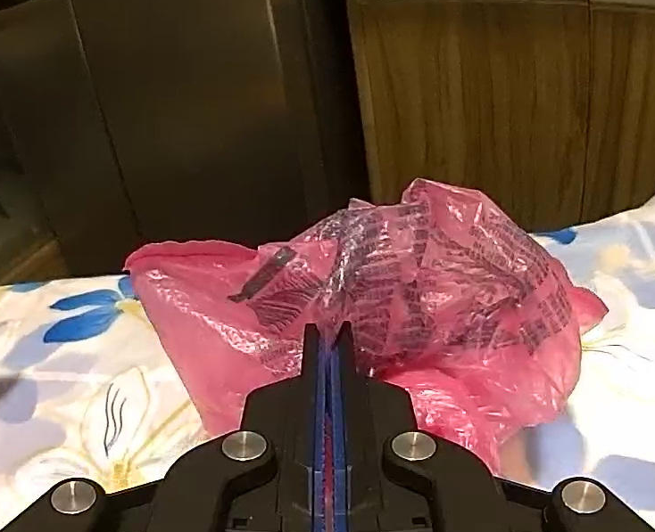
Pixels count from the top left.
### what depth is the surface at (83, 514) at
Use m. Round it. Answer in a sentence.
In camera coordinates, the surface at (83, 514) has a depth of 0.07 m.

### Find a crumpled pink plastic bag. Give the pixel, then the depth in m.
(404, 298), 0.13 m

